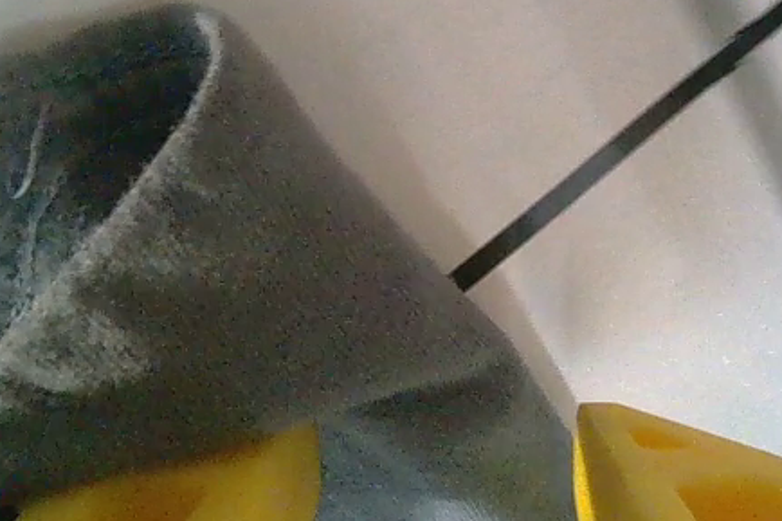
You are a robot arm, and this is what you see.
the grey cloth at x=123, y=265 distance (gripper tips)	48mm
